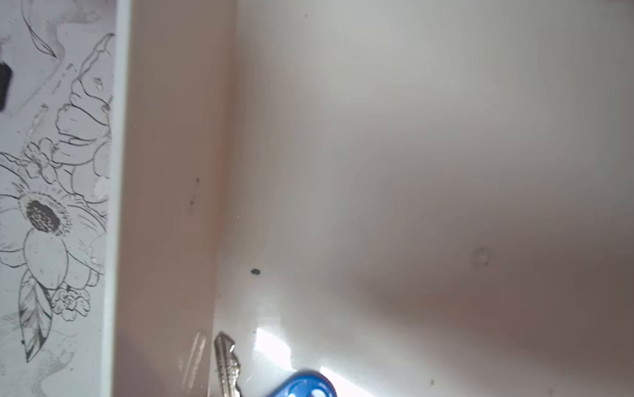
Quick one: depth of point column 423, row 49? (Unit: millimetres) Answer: 130mm
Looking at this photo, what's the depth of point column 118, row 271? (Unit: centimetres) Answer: 9.3cm
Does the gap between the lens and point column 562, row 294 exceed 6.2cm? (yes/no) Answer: yes
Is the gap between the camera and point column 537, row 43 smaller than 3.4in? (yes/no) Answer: no
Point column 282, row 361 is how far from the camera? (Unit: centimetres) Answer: 14.3cm
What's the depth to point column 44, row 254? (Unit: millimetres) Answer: 241mm
